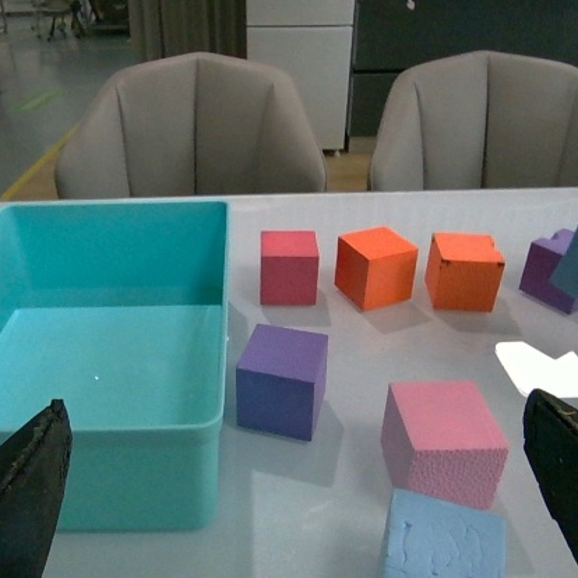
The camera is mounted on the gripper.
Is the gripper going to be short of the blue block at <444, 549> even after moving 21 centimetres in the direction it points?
no
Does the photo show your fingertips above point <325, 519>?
yes
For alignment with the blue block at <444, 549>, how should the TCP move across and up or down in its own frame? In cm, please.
right by 9.7 centimetres; down by 18.5 centimetres
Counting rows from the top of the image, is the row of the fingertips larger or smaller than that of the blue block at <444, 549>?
smaller
